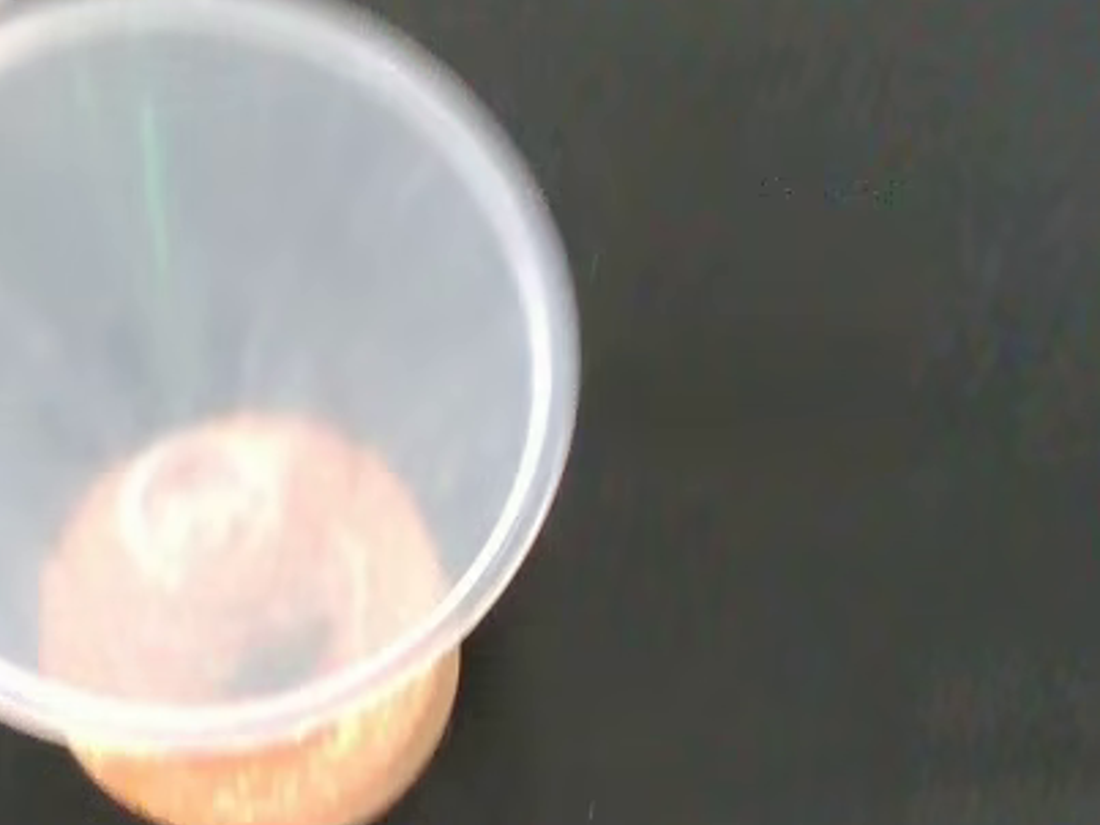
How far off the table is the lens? About 32cm.
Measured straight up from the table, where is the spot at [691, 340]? About 0cm.
